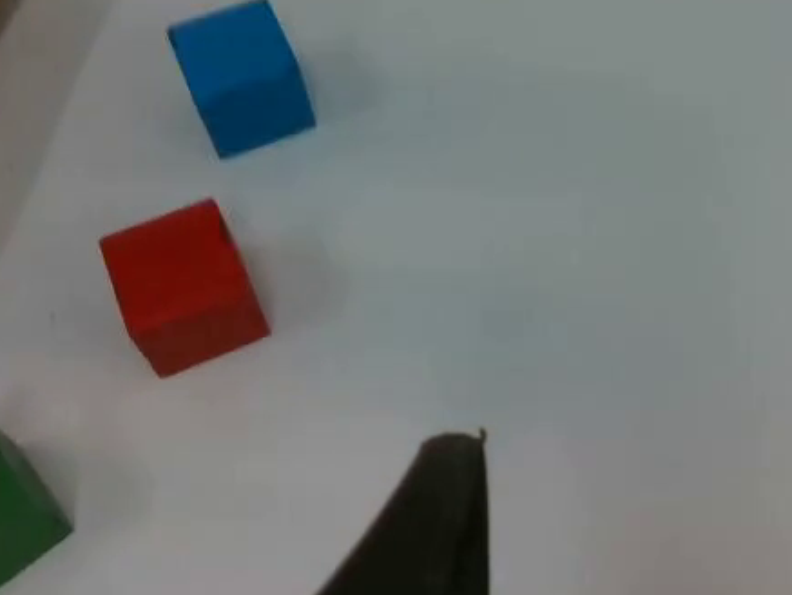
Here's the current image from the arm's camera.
### Using clock directions with 12 straight ahead, is the green cube at (13, 521) nearer 3 o'clock or 9 o'clock for someone behind the camera facing the same way?
9 o'clock

### Tap the blue cube at (238, 60) on its left side, camera view. Does the blue cube at (238, 60) end up farther or closer, relative to the green cube at (13, 521)?
farther

